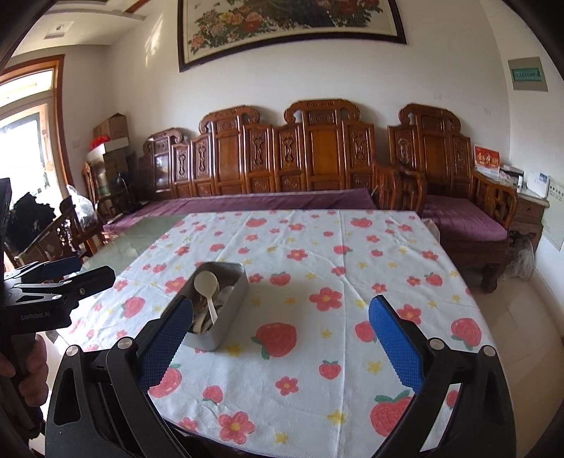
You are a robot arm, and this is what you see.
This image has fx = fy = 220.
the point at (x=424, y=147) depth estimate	116 cm.
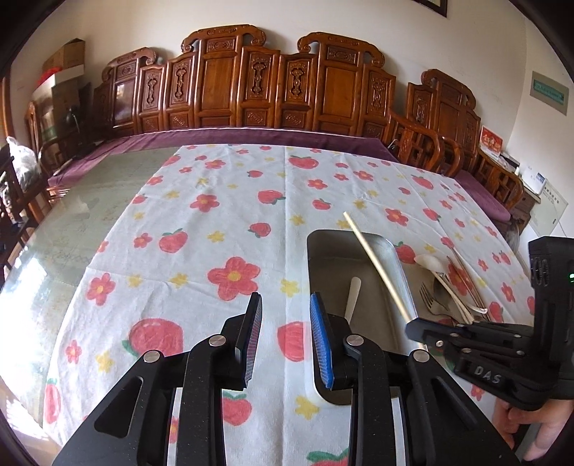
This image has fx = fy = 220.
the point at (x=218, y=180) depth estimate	45 cm.
